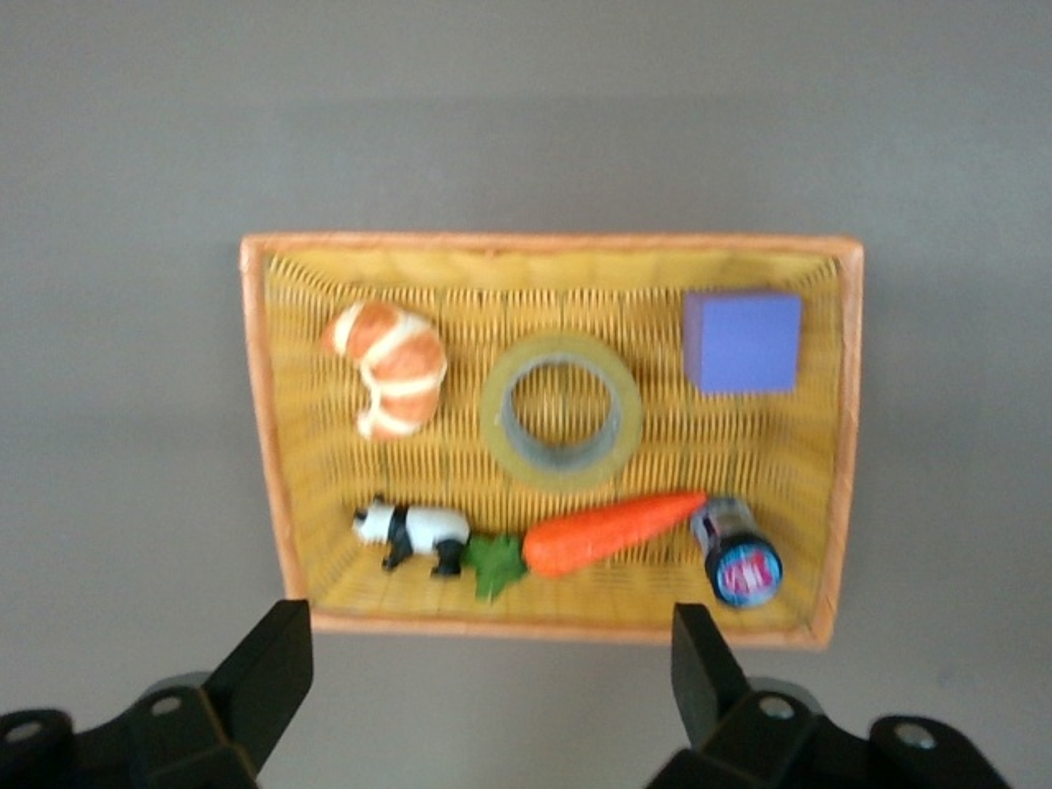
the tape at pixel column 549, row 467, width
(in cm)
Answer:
11.0 centimeters.
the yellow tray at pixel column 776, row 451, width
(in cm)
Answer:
28.0 centimeters.
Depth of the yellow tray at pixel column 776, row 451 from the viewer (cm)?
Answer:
47.4 centimeters.
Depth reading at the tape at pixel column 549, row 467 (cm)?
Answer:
44.9 centimeters.
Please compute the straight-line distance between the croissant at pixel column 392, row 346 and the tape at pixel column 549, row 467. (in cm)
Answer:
13.7 centimeters.
